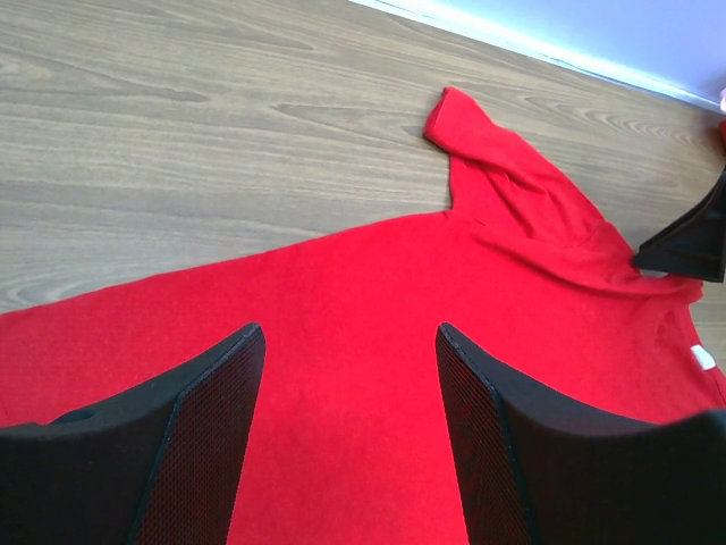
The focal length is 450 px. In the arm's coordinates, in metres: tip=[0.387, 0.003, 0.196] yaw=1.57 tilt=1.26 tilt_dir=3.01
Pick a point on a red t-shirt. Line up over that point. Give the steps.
Red t-shirt: pixel (523, 266)
Going straight down, the gripper lands at: (264, 389)
Gap right in the image: about 0.233 m
Gap up in the image: about 0.121 m
Image right, in the arm's axes = (cos(yaw), sin(yaw)) = (cos(1.57), sin(1.57)) = (0.001, 1.000)
Image up, in the arm's axes = (-sin(yaw), cos(yaw)) = (-1.000, 0.001)
Move = gap right * image right + gap up * image up = 0.233 * (0.001, 1.000) + 0.121 * (-1.000, 0.001) = (-0.121, 0.233) m
Goal = tip + move = (0.387, 0.003) + (-0.121, 0.233) = (0.266, 0.236) m
Length of the move = sqrt((-0.121)^2 + 0.233^2) = 0.263 m
Lined up before the move (within 0.02 m)? 0.263 >= 0.02, so no
